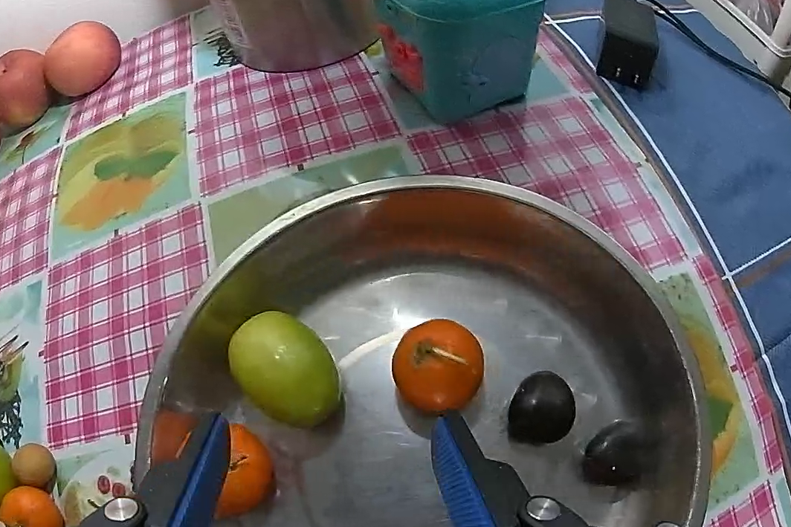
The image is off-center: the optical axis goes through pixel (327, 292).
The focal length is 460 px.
Determine the vector, in centimetres, from the camera's origin to the black adapter, with components along x right, y down, z forward.
(19.1, -16.2, 20.9)
